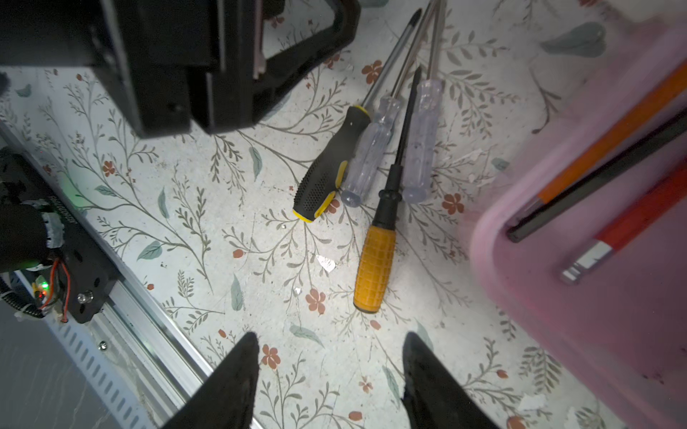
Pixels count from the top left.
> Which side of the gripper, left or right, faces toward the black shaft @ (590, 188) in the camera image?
Right
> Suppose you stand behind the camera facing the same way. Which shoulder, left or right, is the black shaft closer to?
Right
